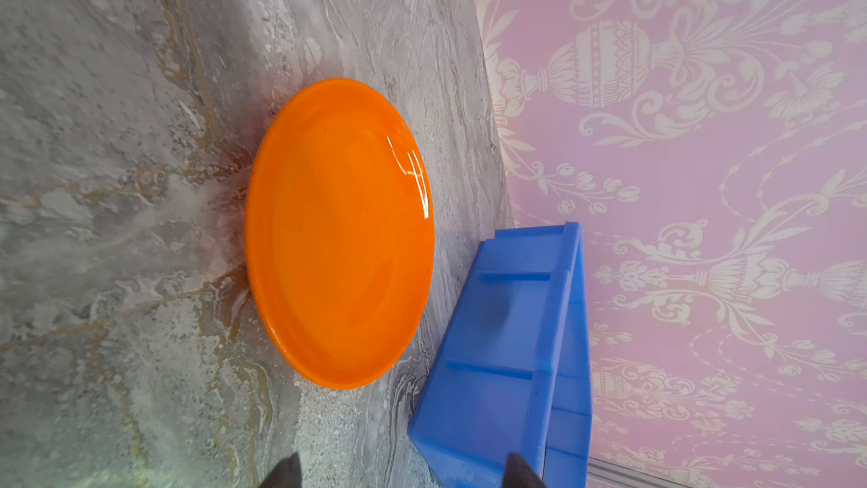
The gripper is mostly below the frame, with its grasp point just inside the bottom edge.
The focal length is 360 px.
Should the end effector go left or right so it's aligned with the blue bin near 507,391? right
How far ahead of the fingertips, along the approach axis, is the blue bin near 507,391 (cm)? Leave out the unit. 12.9
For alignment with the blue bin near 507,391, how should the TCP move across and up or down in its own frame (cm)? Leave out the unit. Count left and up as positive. [-7.7, -9.9]
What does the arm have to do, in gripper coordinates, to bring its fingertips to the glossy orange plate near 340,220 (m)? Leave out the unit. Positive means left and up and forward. [+0.031, +0.023, +0.122]
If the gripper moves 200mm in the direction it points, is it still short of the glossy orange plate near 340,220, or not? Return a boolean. false
